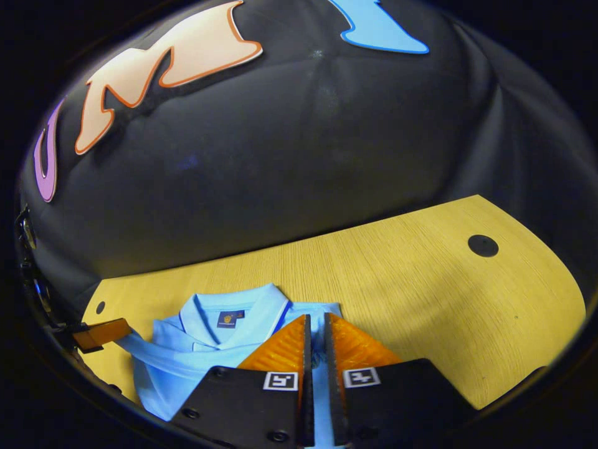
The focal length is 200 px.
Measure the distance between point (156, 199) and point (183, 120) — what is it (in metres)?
0.14

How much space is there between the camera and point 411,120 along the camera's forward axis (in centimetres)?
24.1

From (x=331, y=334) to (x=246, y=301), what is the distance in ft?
0.53

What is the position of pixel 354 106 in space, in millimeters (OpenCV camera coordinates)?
(73, -188, 223)

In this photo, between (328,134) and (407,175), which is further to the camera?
(407,175)

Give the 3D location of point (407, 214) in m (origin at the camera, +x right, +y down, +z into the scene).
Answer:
(0.195, -0.021, 0.322)

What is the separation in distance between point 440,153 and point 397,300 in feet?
1.01

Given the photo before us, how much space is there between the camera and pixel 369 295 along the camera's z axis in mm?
208

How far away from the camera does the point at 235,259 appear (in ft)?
1.08

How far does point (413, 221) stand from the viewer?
11.86 inches

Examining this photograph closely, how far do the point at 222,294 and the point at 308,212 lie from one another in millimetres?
190

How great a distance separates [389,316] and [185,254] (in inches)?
13.29

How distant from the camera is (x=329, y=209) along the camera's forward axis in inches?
12.17

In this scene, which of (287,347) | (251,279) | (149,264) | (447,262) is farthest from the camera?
(149,264)

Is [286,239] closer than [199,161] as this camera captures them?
No

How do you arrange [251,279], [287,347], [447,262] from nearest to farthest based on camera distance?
[287,347]
[447,262]
[251,279]

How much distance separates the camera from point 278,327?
0.20m

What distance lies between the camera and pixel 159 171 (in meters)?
0.23

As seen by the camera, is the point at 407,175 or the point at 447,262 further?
the point at 407,175

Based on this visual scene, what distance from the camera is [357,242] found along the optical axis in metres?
0.29

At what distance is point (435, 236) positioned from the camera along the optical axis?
0.26 metres

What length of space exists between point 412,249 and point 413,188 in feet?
0.46

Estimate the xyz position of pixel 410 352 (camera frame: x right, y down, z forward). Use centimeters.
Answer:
(10.5, 14.0, 13.1)
